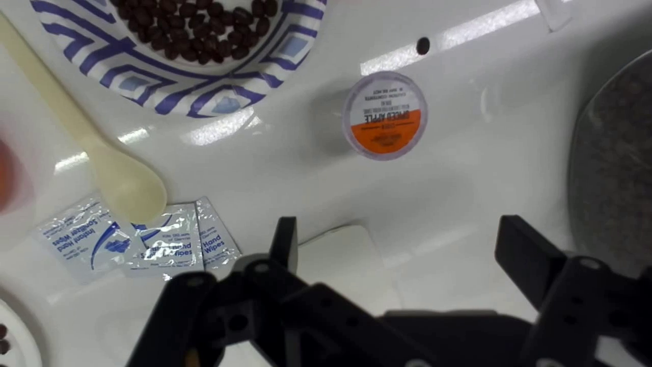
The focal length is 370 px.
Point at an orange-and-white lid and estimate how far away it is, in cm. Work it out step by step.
Position in the image: (385, 108)
Endpoints: (365, 156), (403, 75)
Size in pixels = √((403 - 365)² + (156 - 75)²) = 89 px
Actual size ≈ 4.9 cm
Distance from the camera = focal length · actual size / size in pixels = 370 · 4.9 / 89 = 20.4 cm
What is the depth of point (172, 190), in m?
0.25
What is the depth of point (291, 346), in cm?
9.8
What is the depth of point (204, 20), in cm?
22.5
